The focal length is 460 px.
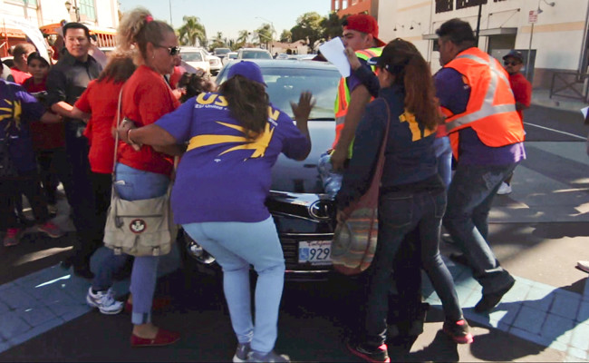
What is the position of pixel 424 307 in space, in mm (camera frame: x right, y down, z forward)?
(814, 786, 2887)

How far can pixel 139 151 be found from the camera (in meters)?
2.51

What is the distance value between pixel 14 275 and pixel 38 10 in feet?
87.9

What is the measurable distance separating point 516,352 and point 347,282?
1.08m

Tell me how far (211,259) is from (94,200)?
1.20 meters

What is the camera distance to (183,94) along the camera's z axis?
11.3 ft

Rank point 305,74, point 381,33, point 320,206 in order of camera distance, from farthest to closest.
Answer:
point 381,33 > point 305,74 > point 320,206

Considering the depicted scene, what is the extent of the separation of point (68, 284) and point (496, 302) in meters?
3.12

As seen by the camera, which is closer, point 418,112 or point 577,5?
point 418,112

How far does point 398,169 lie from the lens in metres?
2.46

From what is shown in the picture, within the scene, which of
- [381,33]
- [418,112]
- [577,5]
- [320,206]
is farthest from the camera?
[381,33]

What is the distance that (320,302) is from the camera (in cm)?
330

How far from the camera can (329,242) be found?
282 cm

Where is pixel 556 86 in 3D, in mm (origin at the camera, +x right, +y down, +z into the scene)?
(10437, -3767, 18344)

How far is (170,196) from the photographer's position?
2533 millimetres

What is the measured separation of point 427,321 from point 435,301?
0.30 metres

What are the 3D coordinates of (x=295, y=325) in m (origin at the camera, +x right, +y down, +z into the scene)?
(0.01, 0.95, 3.04)

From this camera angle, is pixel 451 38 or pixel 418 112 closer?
pixel 418 112

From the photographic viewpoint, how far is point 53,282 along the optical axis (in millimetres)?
3549

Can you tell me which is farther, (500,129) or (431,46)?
(431,46)

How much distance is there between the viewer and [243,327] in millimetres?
2516

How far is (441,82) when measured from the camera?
2869 mm

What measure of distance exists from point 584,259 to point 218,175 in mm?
3503
